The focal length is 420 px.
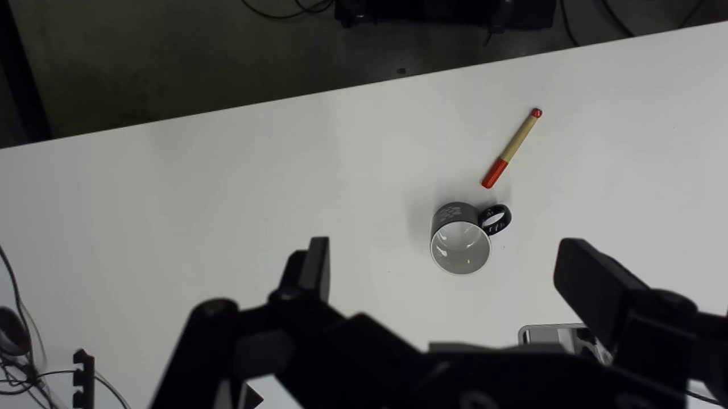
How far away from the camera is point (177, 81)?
62.93 inches

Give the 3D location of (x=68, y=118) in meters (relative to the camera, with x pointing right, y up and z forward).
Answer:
(-1.226, 0.364, 1.727)

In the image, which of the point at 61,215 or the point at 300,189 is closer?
the point at 300,189

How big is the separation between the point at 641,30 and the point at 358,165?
112.1 centimetres

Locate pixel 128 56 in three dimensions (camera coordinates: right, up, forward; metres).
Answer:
(-0.912, 0.579, 1.610)

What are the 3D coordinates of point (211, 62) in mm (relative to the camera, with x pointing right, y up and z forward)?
(-572, 538, 1555)

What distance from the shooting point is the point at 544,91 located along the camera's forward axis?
61.3 cm

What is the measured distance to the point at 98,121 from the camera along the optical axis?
170.4 cm

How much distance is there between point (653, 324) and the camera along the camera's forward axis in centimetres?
9.8

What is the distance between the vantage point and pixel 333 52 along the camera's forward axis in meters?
1.47

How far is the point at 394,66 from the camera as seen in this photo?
1442 millimetres

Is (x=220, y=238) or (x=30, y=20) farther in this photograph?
(x=30, y=20)

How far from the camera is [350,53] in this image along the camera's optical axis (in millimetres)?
1457

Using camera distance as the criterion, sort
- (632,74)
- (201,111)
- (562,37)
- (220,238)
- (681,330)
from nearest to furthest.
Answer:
(681,330)
(632,74)
(220,238)
(562,37)
(201,111)

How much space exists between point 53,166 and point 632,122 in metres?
1.03

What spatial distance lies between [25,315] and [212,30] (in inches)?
42.63

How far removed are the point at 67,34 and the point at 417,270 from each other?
1730 mm

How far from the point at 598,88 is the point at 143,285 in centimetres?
89.6

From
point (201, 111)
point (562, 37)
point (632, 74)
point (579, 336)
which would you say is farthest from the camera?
point (201, 111)

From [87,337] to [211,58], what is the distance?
1.05 meters

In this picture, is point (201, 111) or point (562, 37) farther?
point (201, 111)

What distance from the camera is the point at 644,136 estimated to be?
0.60 meters

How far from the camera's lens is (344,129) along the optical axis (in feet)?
2.26
